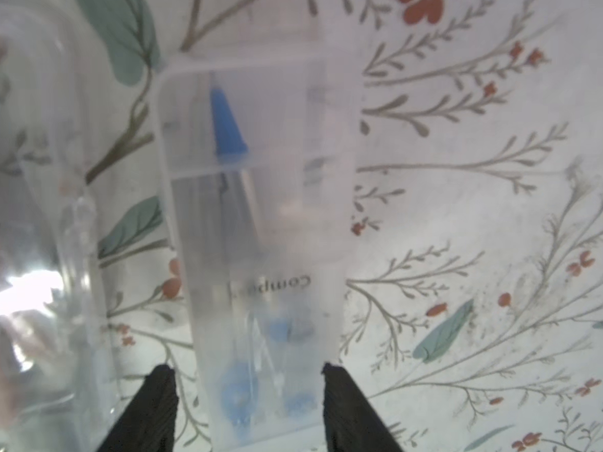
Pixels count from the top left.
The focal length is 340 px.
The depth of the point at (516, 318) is 166 millimetres.
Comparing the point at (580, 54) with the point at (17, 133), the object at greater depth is the point at (580, 54).
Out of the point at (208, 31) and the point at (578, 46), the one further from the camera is the point at (578, 46).
